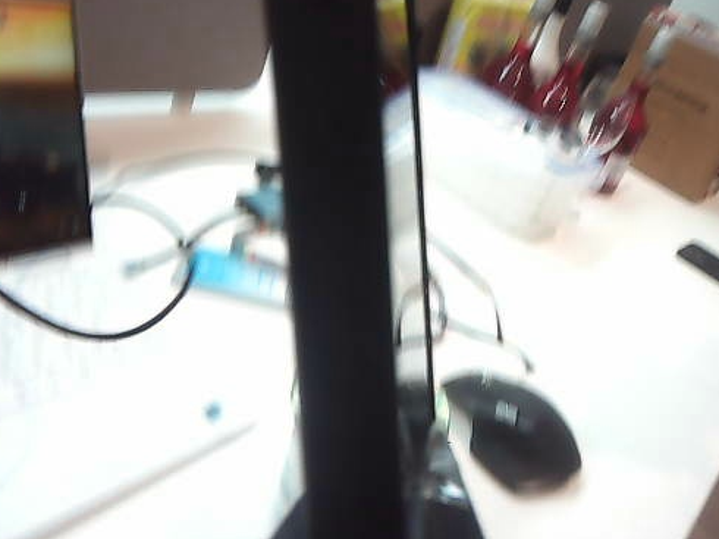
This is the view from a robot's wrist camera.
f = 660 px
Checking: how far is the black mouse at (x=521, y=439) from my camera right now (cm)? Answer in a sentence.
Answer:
The estimated depth of the black mouse at (x=521, y=439) from the camera is 48.3 centimeters.
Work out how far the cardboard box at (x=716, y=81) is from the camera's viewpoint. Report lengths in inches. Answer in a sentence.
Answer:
The cardboard box at (x=716, y=81) appears at a camera distance of 47.0 inches.
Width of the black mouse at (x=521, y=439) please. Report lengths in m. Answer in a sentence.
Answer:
The black mouse at (x=521, y=439) measures 0.069 meters across.
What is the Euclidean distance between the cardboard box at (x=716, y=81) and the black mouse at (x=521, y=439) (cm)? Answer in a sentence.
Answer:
The estimated distance from the black mouse at (x=521, y=439) to the cardboard box at (x=716, y=81) is 90.4 centimeters.
